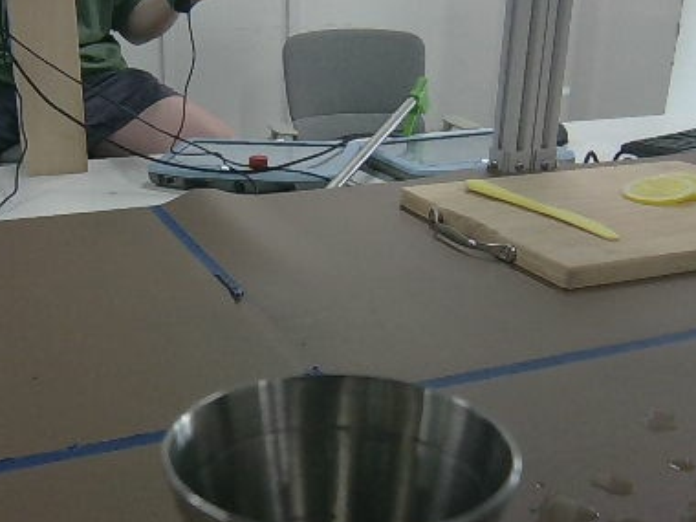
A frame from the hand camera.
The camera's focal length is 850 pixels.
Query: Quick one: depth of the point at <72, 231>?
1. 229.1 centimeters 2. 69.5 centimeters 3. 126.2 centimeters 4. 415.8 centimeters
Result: 2
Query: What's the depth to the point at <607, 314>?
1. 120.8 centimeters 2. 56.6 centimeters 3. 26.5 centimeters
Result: 2
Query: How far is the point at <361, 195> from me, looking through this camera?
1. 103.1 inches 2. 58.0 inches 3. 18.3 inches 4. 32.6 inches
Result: 4
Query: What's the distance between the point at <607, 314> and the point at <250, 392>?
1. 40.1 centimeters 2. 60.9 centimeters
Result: 1
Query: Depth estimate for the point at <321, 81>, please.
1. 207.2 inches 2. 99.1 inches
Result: 2
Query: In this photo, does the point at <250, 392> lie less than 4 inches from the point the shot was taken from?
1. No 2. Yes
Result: 1
